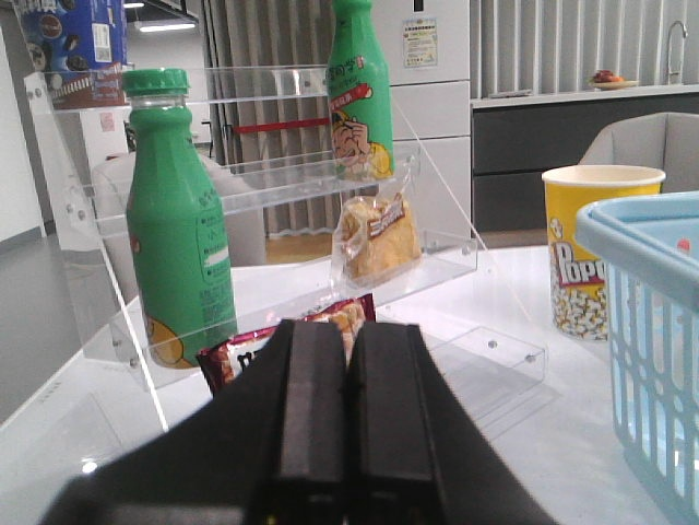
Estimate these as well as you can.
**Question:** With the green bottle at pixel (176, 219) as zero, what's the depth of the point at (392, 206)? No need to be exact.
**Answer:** The depth of the point at (392, 206) exceeds that of the green bottle at pixel (176, 219) by 136 millimetres.

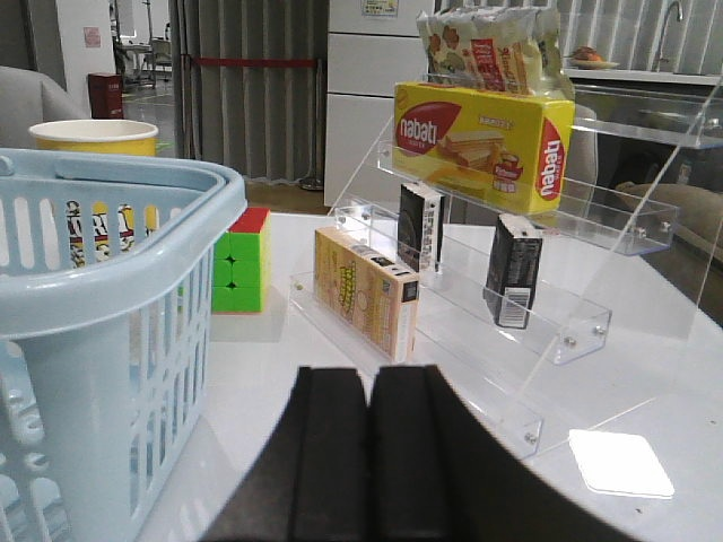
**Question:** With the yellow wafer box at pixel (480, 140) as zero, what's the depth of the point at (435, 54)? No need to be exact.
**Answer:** The depth of the point at (435, 54) exceeds that of the yellow wafer box at pixel (480, 140) by 84 millimetres.

